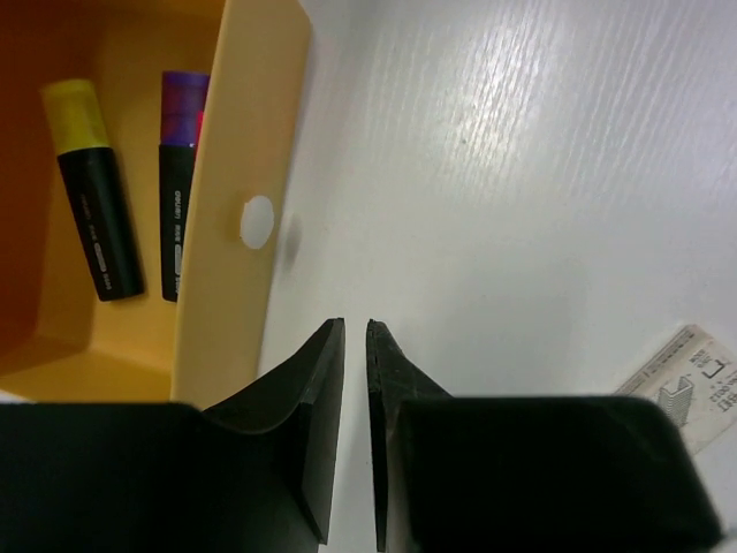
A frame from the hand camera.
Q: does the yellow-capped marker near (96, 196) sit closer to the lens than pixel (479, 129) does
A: No
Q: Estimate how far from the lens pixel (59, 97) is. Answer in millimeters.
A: 224 millimeters
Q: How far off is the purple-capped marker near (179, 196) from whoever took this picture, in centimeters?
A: 21.5 centimeters
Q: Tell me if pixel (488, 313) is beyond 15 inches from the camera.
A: No
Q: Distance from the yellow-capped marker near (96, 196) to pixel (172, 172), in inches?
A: 1.8 inches
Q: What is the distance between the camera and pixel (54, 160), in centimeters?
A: 24.2 centimeters
